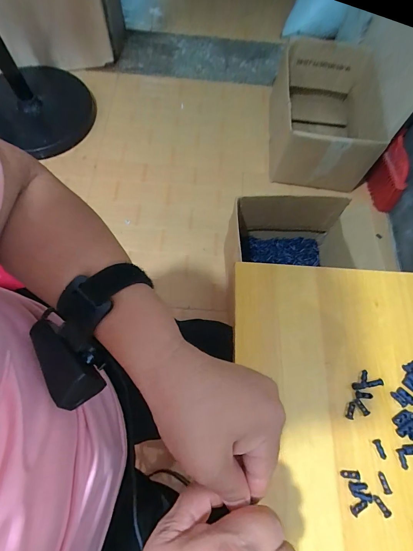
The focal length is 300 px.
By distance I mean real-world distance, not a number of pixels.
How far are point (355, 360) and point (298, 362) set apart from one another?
6.0 cm

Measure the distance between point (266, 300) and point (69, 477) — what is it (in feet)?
0.77

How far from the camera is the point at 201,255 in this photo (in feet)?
2.85

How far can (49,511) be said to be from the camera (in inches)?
7.75

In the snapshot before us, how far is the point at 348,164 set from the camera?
34.67 inches

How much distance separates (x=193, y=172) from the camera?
3.159 feet

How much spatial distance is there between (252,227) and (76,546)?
2.324 feet

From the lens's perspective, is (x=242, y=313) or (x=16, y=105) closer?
(x=242, y=313)

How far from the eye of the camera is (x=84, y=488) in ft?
0.76

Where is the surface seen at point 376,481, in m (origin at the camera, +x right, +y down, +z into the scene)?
(0.157, 0.190, 0.275)

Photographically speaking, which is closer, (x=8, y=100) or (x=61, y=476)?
(x=61, y=476)

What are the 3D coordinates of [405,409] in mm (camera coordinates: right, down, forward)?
(198, 134, 298)

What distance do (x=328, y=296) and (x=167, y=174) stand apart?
0.74m

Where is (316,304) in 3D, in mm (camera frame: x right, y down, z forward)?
(121, 32, 328)

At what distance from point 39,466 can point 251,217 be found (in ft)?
2.21

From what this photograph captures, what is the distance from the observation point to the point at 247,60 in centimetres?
111.4

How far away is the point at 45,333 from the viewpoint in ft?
0.75

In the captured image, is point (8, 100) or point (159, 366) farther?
point (8, 100)

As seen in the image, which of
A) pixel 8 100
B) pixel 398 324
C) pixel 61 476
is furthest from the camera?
pixel 8 100

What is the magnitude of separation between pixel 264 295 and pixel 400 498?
21.9 cm

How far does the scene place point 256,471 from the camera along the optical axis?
0.19 meters

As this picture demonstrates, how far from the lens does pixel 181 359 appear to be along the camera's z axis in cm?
18.7

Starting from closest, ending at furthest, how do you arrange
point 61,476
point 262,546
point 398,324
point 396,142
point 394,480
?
point 262,546 → point 61,476 → point 394,480 → point 398,324 → point 396,142
